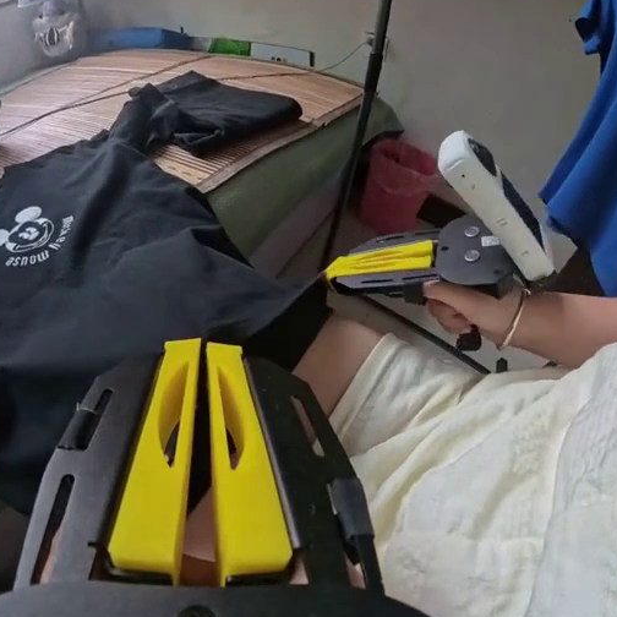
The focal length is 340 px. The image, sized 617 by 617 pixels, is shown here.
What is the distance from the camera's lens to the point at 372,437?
1.174 ft

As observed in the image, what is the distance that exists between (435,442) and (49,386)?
1.242 feet

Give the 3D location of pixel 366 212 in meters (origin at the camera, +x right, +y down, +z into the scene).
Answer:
(0.287, -0.452, 1.643)

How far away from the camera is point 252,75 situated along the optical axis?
1202 millimetres

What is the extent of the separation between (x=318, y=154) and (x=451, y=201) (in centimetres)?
114.6

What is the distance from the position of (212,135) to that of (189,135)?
0.186ft

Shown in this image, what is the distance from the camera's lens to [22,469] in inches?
9.91

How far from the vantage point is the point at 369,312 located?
130.4cm

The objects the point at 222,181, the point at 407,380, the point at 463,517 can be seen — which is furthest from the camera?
the point at 222,181

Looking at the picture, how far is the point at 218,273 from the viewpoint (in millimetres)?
395

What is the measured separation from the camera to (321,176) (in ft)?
3.189

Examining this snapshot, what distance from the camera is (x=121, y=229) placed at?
0.523 meters

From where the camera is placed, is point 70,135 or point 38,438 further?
point 70,135

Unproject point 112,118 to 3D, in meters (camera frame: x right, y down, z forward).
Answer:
(-0.522, -0.584, 0.820)

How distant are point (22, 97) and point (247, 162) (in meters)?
1.251

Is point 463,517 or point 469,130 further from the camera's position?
point 469,130

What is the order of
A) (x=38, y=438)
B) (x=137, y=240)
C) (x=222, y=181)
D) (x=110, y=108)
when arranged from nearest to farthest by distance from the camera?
(x=38, y=438), (x=137, y=240), (x=222, y=181), (x=110, y=108)

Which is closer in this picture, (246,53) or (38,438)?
(38,438)

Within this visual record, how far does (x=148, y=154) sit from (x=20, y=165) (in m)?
0.330

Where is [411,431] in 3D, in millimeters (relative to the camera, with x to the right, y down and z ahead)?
(104, 112, 318)

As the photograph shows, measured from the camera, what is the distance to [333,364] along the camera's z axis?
0.410 metres

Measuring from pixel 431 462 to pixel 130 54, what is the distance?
84.18 inches

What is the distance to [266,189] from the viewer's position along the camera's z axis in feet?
2.484
